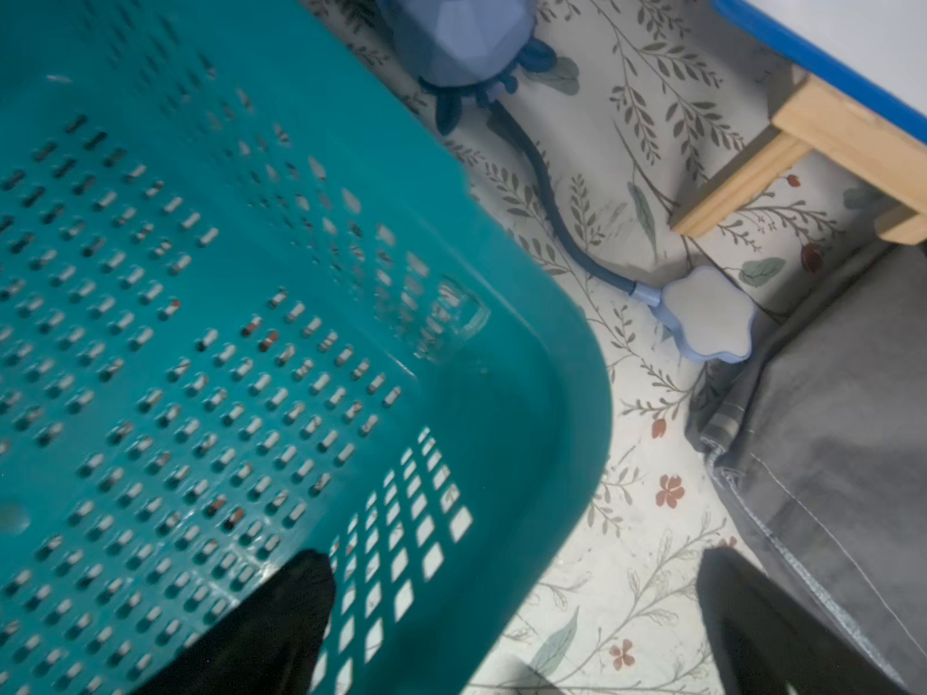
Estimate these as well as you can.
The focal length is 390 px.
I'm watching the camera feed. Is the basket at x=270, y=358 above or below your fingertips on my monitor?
Above.
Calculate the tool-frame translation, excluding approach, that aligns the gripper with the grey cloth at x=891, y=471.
178 millimeters right, then 42 millimeters down.
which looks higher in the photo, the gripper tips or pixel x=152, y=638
The gripper tips.
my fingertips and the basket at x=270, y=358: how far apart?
Roughly 135 millimeters.
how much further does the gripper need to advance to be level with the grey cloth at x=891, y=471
Roughly 75 millimeters.
